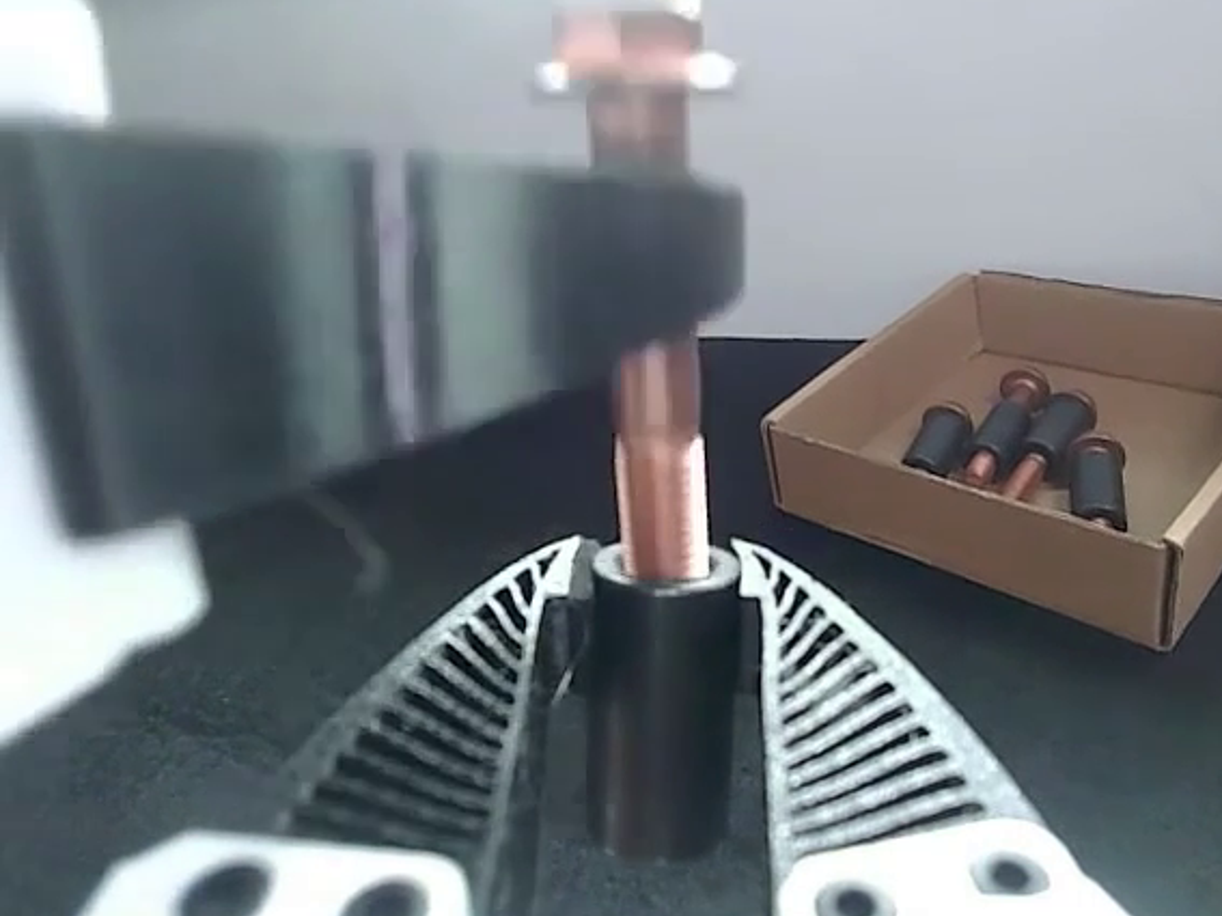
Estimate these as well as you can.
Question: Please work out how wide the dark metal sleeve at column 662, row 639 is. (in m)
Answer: 0.019

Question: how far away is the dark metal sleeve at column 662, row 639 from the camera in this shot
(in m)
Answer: 0.121

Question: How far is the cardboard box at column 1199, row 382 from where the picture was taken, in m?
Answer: 0.407

